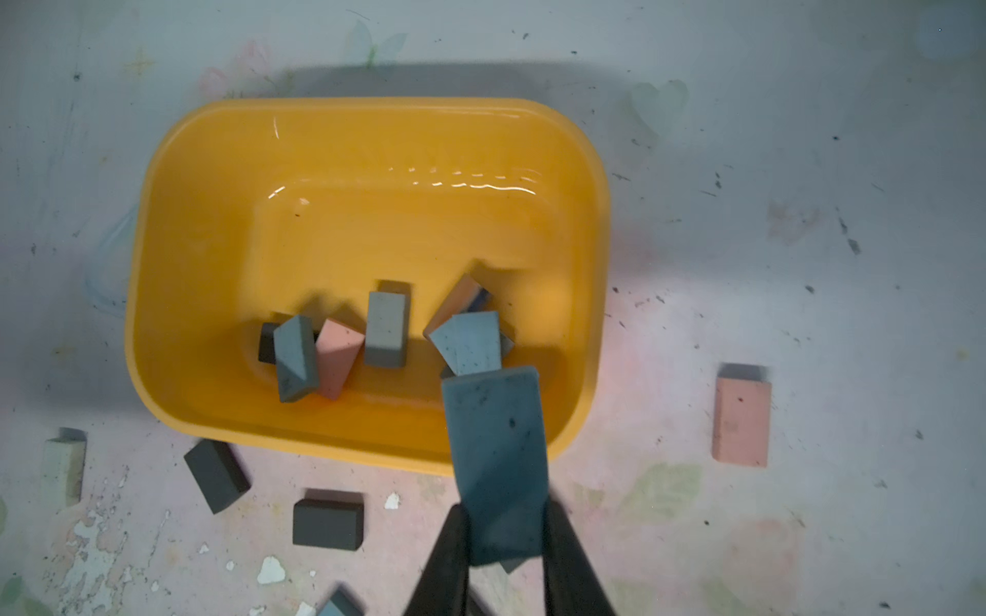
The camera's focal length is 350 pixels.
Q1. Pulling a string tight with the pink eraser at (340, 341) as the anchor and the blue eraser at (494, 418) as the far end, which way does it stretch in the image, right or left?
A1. right

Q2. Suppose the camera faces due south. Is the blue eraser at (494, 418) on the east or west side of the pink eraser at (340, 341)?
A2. west

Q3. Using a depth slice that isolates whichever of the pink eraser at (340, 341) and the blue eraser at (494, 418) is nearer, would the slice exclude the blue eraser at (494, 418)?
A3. no

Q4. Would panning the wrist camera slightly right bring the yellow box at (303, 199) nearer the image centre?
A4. no

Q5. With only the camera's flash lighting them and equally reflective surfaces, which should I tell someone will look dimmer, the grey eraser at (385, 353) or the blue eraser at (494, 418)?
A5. the grey eraser

